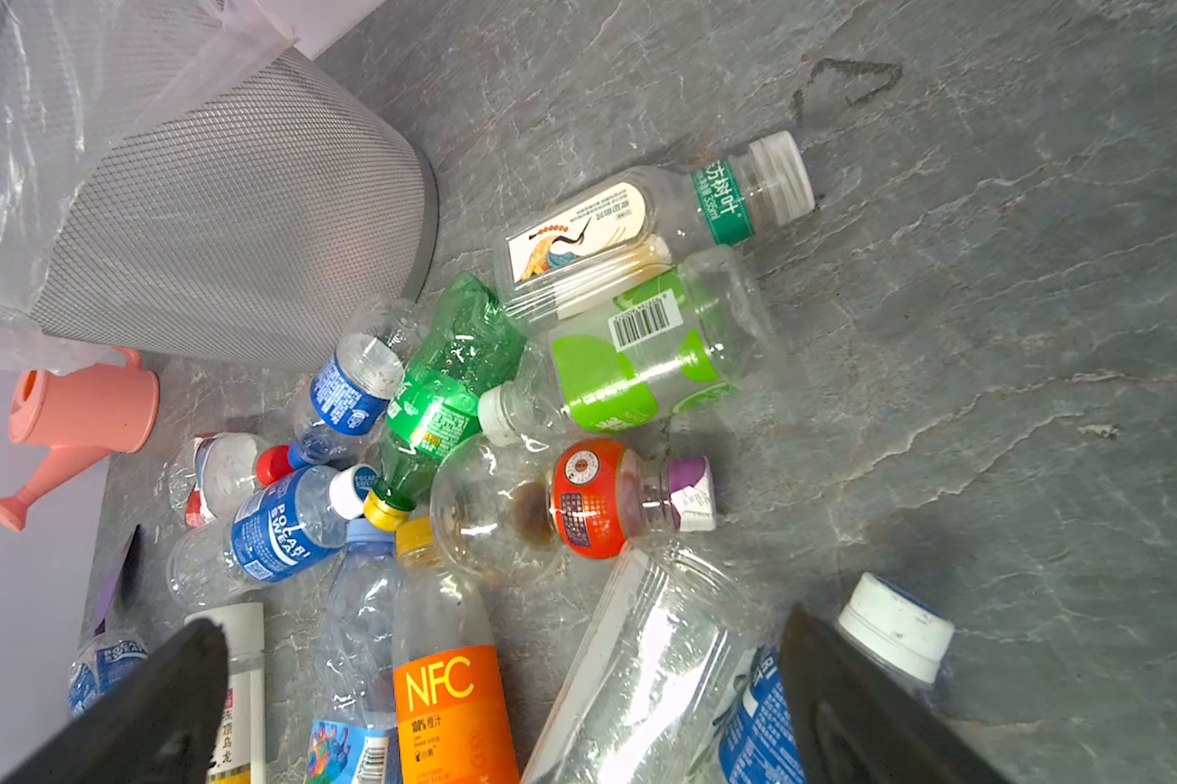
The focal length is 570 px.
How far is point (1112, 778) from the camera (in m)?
0.19
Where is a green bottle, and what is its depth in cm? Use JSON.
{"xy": [470, 355], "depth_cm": 34.5}
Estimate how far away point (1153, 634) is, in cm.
19.3
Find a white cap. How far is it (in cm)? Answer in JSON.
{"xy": [888, 624], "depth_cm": 20.0}
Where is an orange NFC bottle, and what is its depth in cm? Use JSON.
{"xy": [458, 758], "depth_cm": 27.8}
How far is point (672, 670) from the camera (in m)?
0.22
